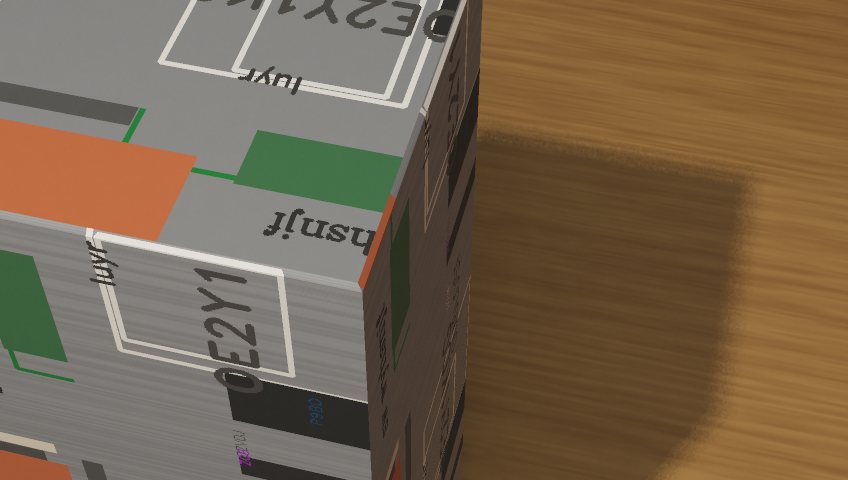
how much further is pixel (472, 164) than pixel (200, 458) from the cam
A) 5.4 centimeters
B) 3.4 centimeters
B

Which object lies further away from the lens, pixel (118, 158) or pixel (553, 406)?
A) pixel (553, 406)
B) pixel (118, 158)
A

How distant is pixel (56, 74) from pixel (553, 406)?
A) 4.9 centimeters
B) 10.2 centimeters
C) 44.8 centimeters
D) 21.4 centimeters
D

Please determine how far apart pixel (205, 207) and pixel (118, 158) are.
1.5 centimeters

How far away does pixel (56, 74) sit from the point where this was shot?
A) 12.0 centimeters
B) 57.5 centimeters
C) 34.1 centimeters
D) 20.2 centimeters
D

